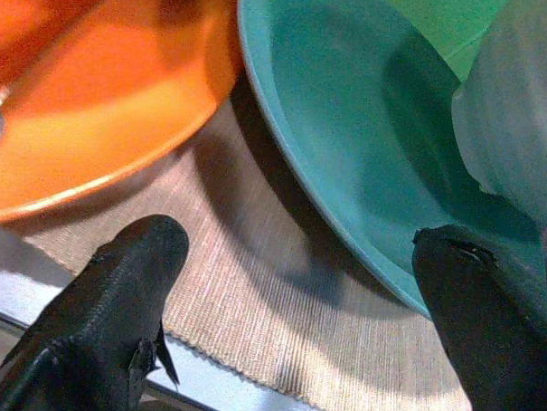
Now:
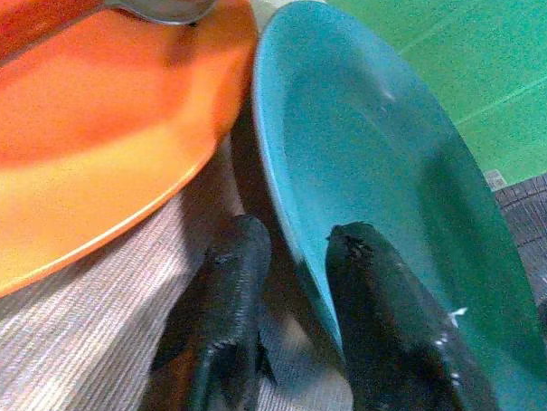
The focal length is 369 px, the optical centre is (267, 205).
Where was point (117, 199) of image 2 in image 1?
[147, 125]
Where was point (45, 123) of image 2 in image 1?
[82, 74]
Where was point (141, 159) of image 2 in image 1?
[160, 96]
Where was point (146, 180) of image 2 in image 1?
[167, 111]
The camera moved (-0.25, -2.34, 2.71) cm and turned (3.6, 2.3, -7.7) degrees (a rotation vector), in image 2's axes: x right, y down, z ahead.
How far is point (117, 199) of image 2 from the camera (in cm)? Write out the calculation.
Match in image 1: (147, 125)
Lens distortion: small
Without the rotation = (147, 125) rotated by (-3.6, -2.3, 7.7) degrees = (142, 132)
Disparity in y = 132 − 199 = -67 px
Pixels from centre = 132 − 205 = -73 px
Depth = (focal length × move down − pixels from centre × move ahead) ÷ disparity = (369 × (-2.34) − (-73) × 2.71) ÷ (-67) = (-863.46 − (-197.83)) ÷ (-67) = -665.63 ÷ (-67) = 9.9 cm
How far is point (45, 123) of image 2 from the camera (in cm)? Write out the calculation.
Match in image 1: (82, 74)
Lens distortion: small
Without the rotation = (82, 74) rotated by (-3.6, -2.3, 7.7) degrees = (85, 73)
Disparity in y = 73 − 123 = -50 px
Pixels from centre = 73 − 205 = -132 px
Depth = (focal length × move down − pixels from centre × move ahead) ÷ disparity = (369 × (-2.34) − (-132) × 2.71) ÷ (-50) = (-863.46 − (-357.72)) ÷ (-50) = -505.74 ÷ (-50) = 10.1 cm
